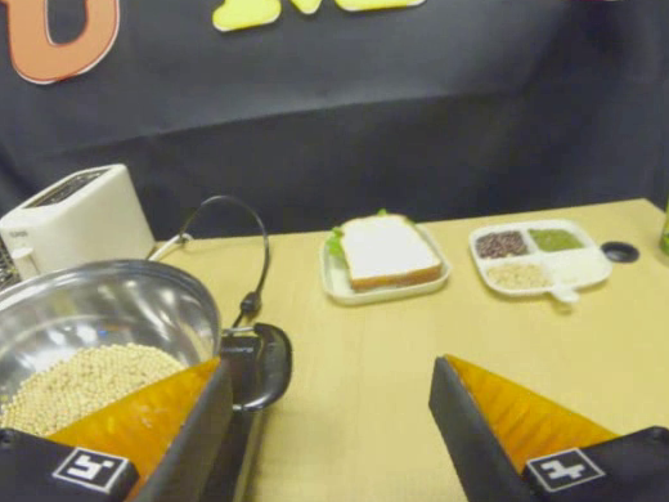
[request] Where along the depth axis is the condiment tray, counting from the camera?
[reply] That's 46.8 cm.
[request] Please tell me the depth of the point at (183,98) as seen from the camera.
[reply] Depth: 63.5 cm.
[request] Please tell me the depth of the sandwich plate as seen from the camera.
[reply] It's about 48.3 cm away.
[request] What depth would a depth sensor at the camera report for the wooden table at pixel (659,364)?
[reply] That's 28.3 cm.
